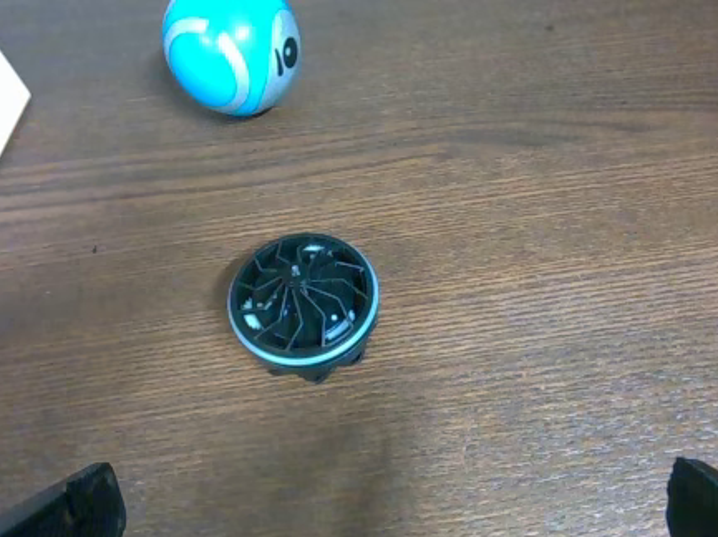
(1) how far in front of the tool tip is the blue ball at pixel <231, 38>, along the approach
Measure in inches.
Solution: ~6.7 inches.
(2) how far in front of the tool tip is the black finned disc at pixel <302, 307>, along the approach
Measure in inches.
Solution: ~3.7 inches.
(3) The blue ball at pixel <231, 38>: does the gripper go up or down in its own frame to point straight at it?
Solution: Up.
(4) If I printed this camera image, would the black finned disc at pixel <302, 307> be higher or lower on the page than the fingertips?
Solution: Higher.
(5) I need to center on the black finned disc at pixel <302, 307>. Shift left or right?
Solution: Left.
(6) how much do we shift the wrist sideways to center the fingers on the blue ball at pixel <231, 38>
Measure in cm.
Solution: 6.2 centimeters to the left.
